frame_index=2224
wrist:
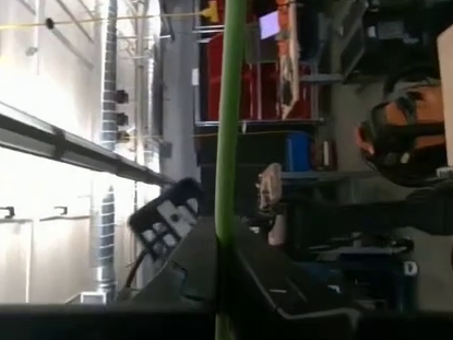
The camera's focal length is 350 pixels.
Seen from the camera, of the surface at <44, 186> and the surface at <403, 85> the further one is the surface at <44, 186>.
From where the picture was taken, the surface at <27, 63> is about 300 centimetres away.
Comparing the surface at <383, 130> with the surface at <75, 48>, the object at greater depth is the surface at <75, 48>.
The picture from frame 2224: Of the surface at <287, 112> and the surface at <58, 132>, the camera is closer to the surface at <58, 132>.
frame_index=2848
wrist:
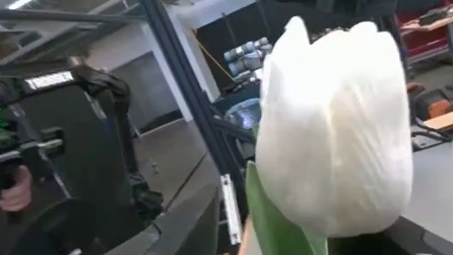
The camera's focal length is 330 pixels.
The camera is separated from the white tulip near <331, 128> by 7 centimetres.
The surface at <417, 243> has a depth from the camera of 6 centimetres.
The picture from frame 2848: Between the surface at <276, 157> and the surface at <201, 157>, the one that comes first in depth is the surface at <276, 157>.
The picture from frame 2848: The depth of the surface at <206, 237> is 8 centimetres.
